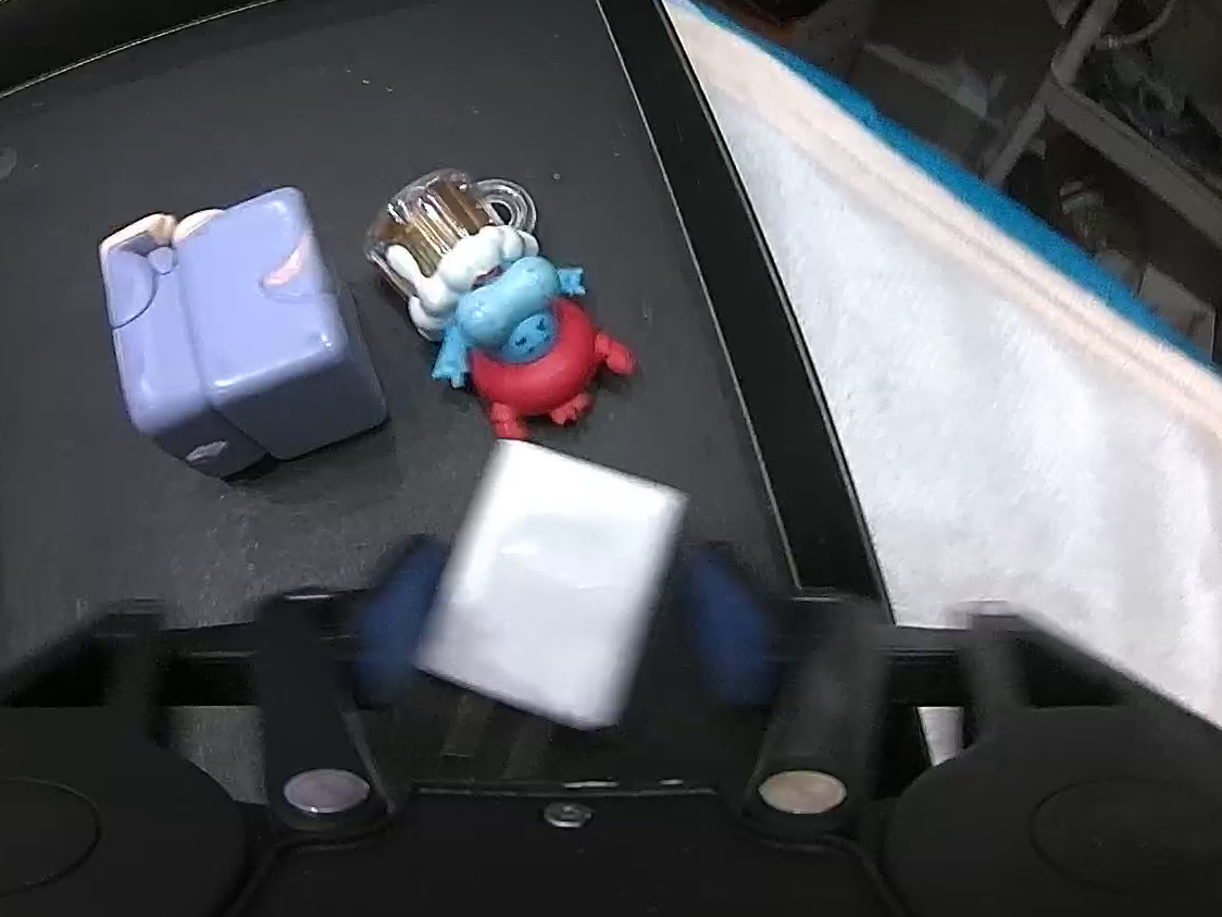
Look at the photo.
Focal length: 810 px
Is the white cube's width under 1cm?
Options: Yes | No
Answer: No
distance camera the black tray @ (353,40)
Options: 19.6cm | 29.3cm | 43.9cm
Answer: 19.6cm
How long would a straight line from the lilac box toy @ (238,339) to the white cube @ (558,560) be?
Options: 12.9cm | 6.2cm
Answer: 6.2cm
